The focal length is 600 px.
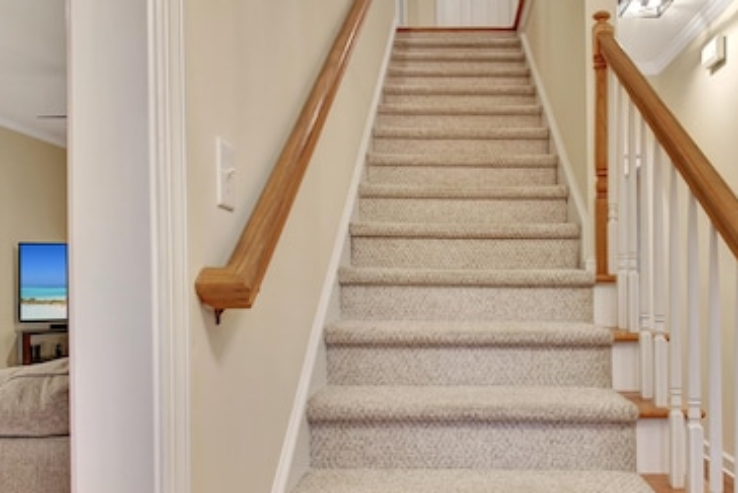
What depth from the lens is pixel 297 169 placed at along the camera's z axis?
4.42ft

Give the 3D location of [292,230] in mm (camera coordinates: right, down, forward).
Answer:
(-186, -37, 1580)

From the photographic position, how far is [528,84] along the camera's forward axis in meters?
3.55

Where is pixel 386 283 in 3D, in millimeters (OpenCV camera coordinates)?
(67, 131, 2100)

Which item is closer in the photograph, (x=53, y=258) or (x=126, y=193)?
(x=126, y=193)

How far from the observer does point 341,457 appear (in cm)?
160

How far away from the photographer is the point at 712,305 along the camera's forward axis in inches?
49.5

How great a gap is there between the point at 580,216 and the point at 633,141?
53cm

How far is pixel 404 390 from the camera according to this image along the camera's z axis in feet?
5.67

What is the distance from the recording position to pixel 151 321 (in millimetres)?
911

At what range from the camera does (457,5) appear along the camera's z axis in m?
5.63

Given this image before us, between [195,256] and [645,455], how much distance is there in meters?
1.24

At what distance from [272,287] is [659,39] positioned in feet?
11.6

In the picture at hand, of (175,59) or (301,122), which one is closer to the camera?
(175,59)

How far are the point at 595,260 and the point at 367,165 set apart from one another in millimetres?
1178

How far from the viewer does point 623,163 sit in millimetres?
1917

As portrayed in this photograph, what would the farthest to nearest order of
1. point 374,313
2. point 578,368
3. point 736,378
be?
point 374,313 → point 578,368 → point 736,378

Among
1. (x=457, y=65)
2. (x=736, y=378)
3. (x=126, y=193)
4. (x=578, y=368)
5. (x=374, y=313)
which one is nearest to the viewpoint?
(x=126, y=193)

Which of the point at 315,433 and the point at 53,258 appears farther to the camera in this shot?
the point at 53,258

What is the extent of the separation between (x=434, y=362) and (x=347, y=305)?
0.43m

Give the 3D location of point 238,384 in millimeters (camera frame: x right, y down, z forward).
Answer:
(-242, 264, 1160)

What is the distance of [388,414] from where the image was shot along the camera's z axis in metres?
1.58

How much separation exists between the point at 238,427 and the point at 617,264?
4.52 ft
